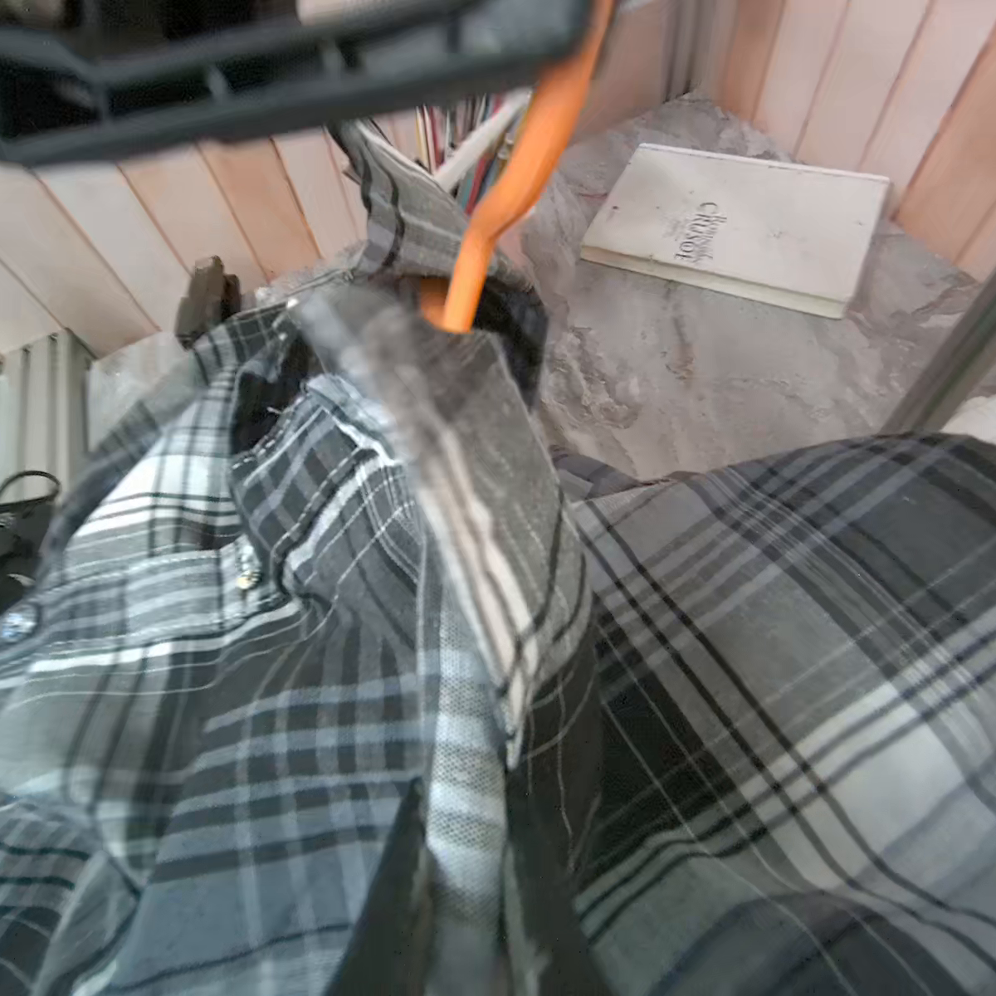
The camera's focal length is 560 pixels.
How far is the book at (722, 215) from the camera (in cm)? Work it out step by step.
Actual size ≈ 22.6 cm
Endpoints: (610, 189), (869, 250)
Size in pixels = √((869 - 610)² + (250 - 189)²) = 266 px
Distance from the camera = focal length × actual size / size in pixels = 560 × 22.6 / 266 = 47.6 cm
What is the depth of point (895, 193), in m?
0.504
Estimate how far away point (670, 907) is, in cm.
12.7
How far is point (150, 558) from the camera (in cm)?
18.3
